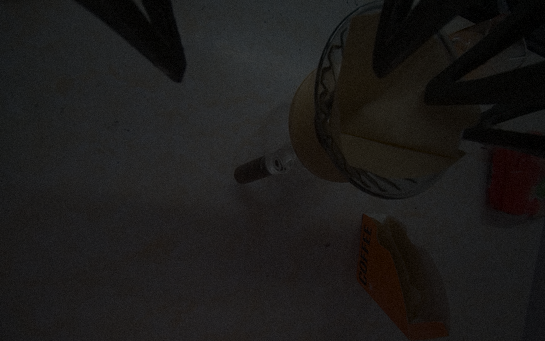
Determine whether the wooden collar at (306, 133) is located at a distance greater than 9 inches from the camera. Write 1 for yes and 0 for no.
0

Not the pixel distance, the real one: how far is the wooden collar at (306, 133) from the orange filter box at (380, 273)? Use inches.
~8.8 inches

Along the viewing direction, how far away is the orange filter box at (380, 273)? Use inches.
~10.5 inches

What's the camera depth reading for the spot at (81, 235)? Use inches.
~9.2 inches

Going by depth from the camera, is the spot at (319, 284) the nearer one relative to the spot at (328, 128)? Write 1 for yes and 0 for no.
0

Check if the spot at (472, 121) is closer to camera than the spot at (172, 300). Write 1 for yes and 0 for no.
1

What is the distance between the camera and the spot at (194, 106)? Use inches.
~9.9 inches

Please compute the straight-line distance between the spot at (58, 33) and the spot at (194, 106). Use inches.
~6.1 inches

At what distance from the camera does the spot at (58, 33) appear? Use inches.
~8.5 inches

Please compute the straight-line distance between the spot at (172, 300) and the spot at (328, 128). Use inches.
~11.6 inches

